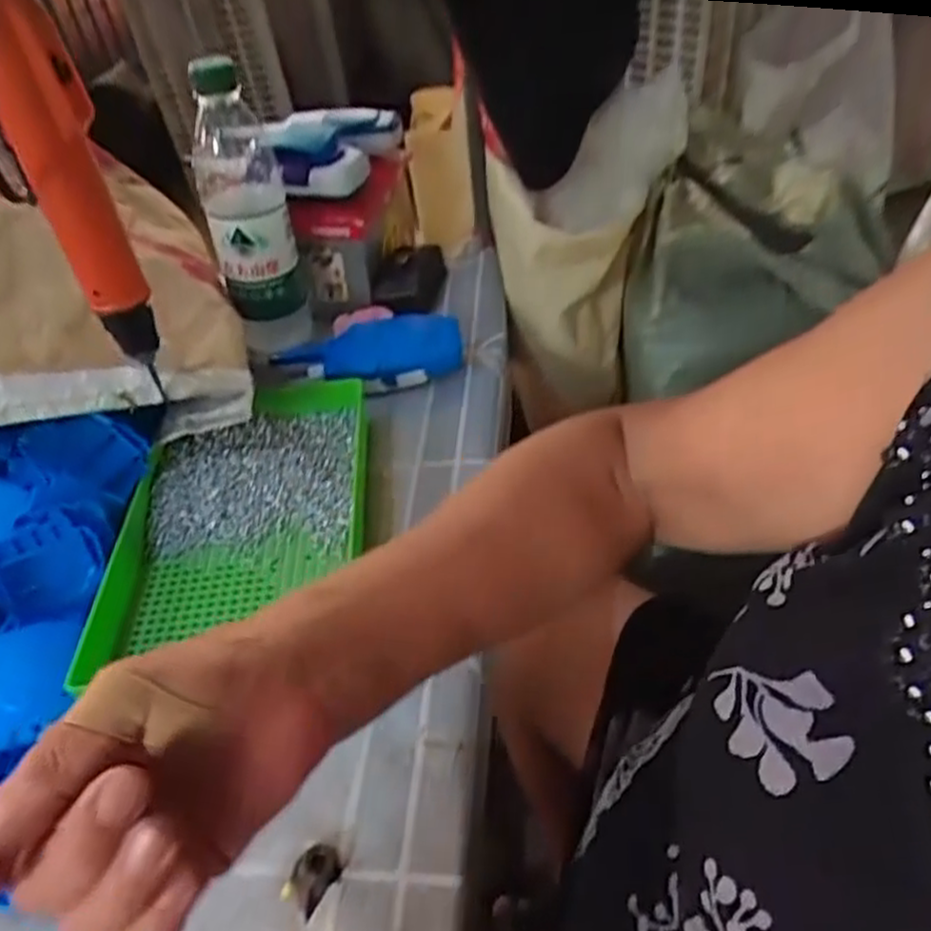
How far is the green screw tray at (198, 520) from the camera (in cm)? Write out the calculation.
Edge pixels: (358, 381), (68, 693)
True span ≈ 27.6 cm
Span in pixels = sqrt((358 - 68)^2 + (693 - 381)^2) = 426 px
Focal length ≈ 760 px
Depth = focal length * true span / span in pixels = 760 * 27.6 / 426 = 49.2 cm
